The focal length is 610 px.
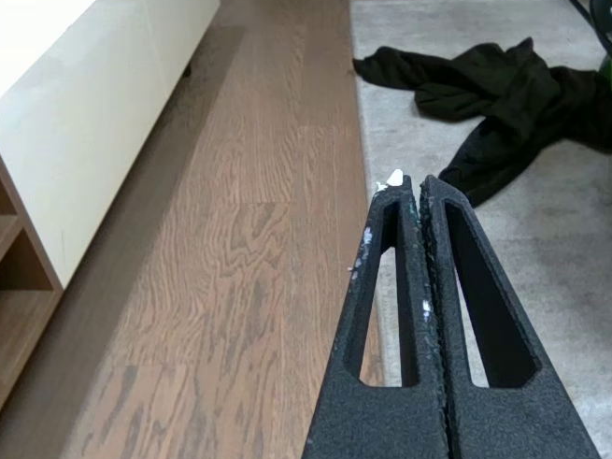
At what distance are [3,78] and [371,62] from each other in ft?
3.377

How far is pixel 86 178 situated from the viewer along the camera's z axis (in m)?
1.007

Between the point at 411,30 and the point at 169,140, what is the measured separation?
867 millimetres

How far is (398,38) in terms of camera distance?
5.985 feet

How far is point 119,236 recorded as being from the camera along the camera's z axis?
1.204 meters

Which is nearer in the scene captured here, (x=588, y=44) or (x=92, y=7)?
(x=92, y=7)

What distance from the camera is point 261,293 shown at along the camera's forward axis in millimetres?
1058

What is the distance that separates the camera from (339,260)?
1.097m

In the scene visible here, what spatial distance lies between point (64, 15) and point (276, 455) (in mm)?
723

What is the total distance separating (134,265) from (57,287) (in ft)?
0.734

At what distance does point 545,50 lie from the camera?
1.726 m

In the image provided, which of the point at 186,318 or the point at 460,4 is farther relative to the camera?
the point at 460,4

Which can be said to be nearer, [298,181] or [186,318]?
[186,318]

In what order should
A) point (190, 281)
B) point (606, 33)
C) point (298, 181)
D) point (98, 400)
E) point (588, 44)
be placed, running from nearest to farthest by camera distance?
point (606, 33)
point (98, 400)
point (190, 281)
point (298, 181)
point (588, 44)

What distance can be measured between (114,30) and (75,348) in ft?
1.790

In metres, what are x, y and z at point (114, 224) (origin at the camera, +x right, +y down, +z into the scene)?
(-0.371, -0.010, 1.235)

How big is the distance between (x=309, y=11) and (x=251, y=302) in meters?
1.316

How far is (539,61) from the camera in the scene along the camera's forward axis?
146.9 cm

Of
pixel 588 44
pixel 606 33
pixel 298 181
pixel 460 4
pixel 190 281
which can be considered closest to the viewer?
pixel 606 33

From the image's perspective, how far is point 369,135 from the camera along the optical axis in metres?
1.419

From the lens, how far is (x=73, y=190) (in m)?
0.966

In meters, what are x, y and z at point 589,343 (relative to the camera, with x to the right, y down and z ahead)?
(0.436, 0.176, 0.905)

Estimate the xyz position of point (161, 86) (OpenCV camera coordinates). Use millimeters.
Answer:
(-307, -308, 1341)
